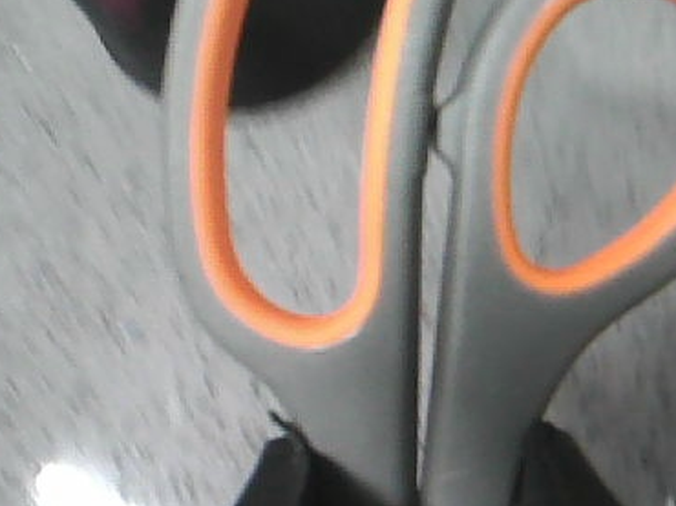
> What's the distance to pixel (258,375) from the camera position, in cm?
11.4 centimeters.
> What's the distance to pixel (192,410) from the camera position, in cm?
21.3 centimeters.
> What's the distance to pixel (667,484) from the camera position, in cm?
19.0 centimeters.
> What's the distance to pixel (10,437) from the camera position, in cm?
21.8 centimeters.
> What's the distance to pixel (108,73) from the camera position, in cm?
24.0 centimeters.
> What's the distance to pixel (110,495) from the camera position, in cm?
21.0 centimeters.
